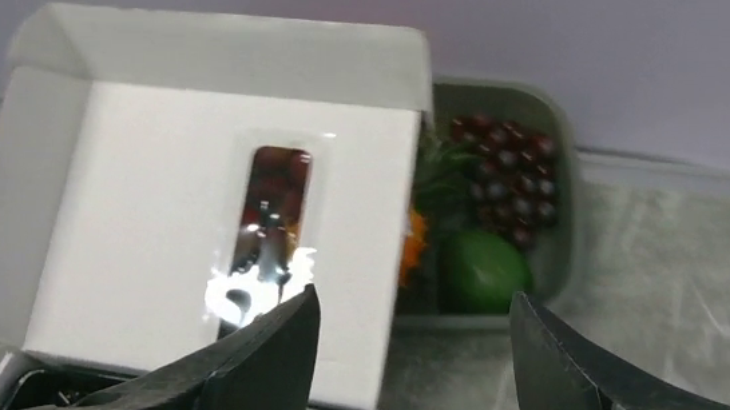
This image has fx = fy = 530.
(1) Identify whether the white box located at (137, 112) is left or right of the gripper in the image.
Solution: left
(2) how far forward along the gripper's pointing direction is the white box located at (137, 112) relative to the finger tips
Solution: 0.237 metres
